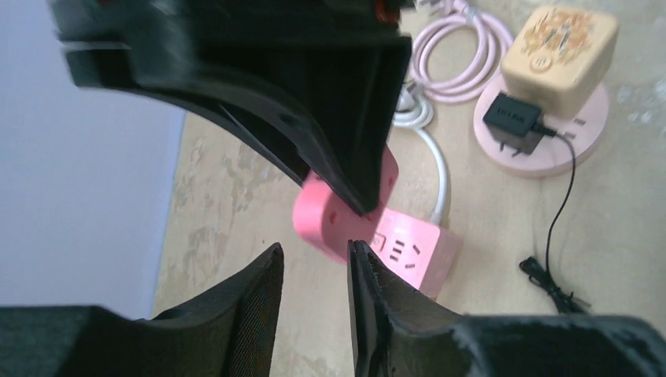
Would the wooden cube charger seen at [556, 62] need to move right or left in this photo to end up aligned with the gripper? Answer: left
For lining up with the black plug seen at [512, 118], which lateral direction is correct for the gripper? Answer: right
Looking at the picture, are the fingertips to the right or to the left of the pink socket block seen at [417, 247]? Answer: left
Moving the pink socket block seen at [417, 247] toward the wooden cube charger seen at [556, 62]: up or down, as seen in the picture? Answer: up
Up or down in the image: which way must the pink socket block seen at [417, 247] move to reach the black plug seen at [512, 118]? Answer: up
